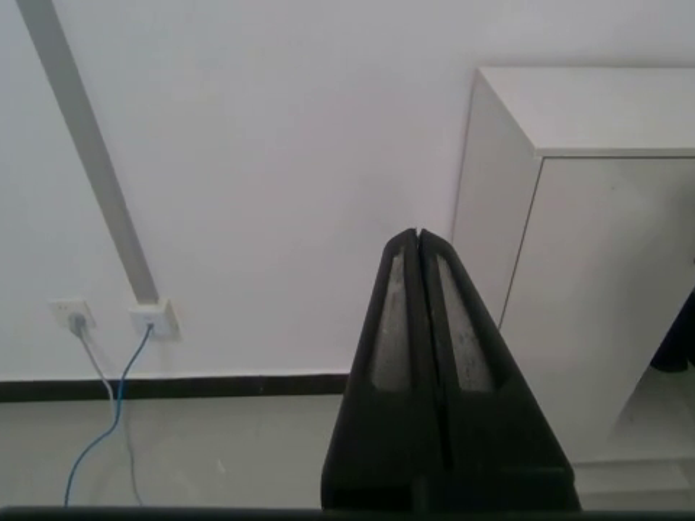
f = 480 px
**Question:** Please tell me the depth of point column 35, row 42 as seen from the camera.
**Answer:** 0.605 m.

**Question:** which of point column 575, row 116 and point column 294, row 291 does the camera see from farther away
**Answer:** Point column 294, row 291.

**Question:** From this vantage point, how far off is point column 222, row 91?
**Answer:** 0.655 m.

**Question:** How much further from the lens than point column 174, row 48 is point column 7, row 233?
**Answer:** 0.181 m.

